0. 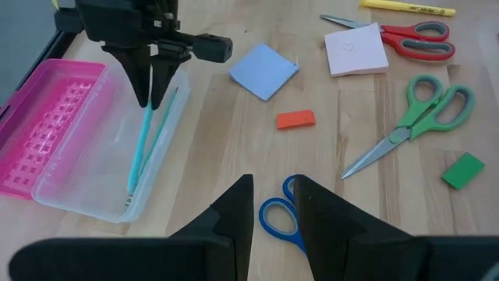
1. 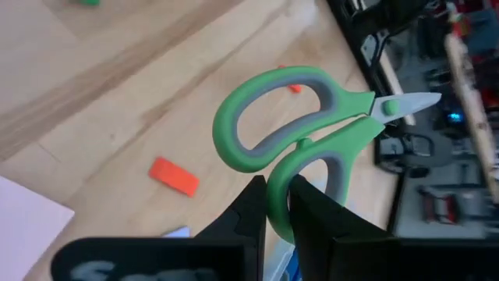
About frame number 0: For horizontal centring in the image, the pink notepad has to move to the left.
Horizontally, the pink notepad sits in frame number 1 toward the left.
